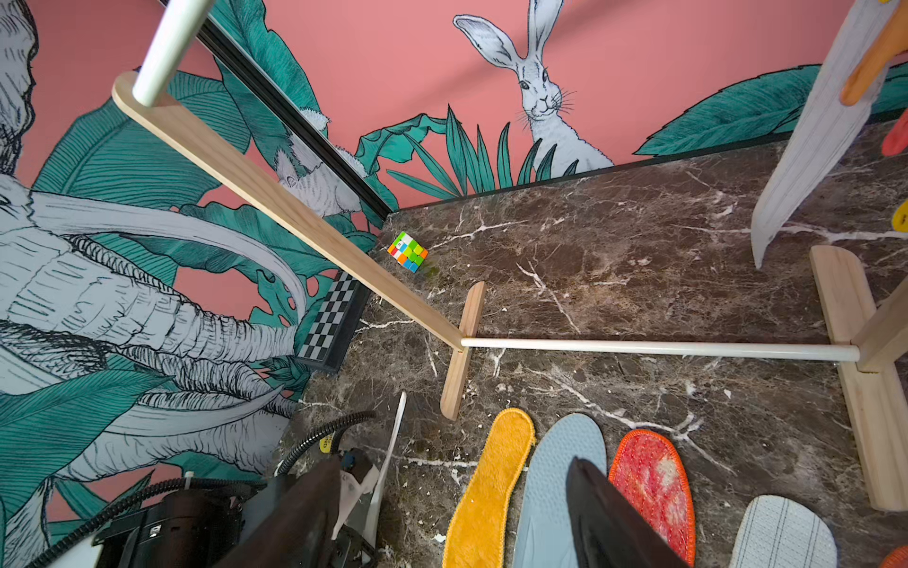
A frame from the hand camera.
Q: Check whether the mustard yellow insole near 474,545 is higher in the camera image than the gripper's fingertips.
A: No.
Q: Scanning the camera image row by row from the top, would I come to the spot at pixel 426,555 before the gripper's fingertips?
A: No.
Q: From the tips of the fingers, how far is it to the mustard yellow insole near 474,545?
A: 0.370 m.
